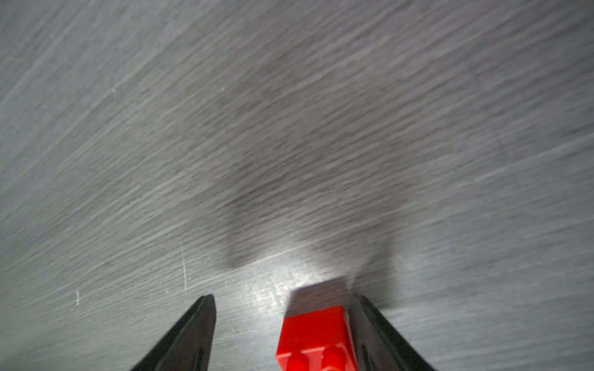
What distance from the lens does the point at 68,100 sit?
4.06 inches

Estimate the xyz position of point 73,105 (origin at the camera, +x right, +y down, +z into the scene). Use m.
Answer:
(-0.107, -0.037, 0.103)

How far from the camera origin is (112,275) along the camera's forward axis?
5.04 inches

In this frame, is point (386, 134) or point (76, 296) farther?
point (76, 296)

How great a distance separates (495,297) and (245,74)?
5.01 inches

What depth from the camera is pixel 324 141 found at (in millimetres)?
81

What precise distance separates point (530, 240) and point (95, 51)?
18.9 cm

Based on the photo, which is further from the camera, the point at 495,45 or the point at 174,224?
the point at 174,224

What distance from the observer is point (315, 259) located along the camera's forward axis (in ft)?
0.310

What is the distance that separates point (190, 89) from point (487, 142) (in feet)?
0.368

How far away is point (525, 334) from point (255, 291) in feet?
0.373

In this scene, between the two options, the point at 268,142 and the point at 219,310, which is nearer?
the point at 268,142

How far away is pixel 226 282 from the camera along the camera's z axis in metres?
0.109

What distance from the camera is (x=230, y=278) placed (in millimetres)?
108

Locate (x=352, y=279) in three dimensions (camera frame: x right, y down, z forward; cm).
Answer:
(2.8, 3.9, 9.3)

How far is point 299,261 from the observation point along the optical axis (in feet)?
0.317

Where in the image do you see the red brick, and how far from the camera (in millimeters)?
(313, 334), 90 millimeters

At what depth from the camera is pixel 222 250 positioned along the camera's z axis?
0.344 ft
